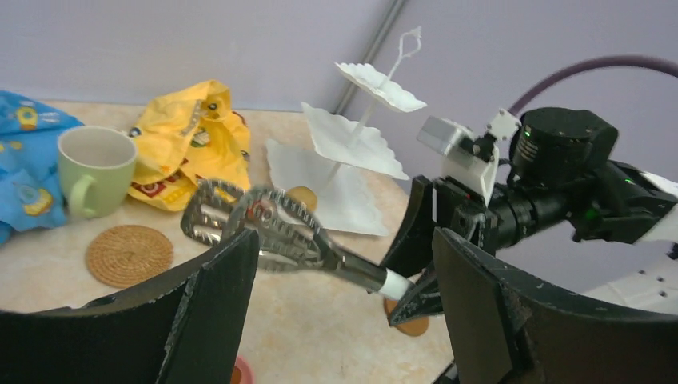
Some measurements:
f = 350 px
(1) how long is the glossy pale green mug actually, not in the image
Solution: Probably 4.6 in.
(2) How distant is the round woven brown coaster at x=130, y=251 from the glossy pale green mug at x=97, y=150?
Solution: roughly 5.5 in
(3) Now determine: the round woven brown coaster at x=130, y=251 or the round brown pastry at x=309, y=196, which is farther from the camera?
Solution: That's the round brown pastry.
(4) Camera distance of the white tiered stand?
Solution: The depth is 26.3 in.
